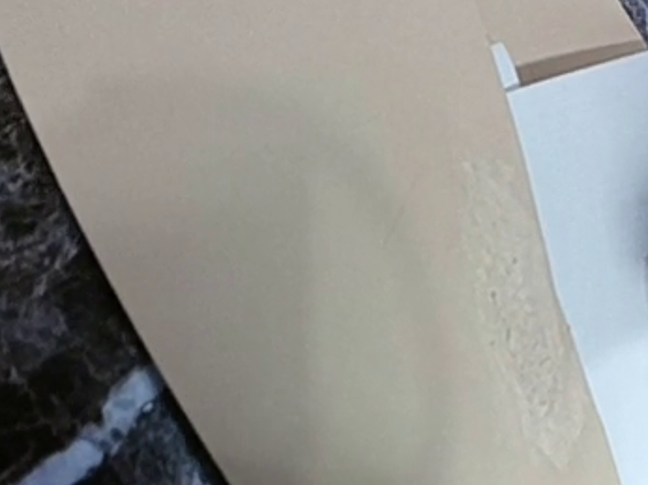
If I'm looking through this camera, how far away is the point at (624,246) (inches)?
~6 inches
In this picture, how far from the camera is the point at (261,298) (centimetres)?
~10 centimetres
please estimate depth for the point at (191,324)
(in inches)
~4 inches
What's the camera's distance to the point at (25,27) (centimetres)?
~8 centimetres
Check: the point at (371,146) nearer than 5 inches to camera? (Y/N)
Y
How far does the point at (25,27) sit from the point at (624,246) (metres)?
~0.14 metres
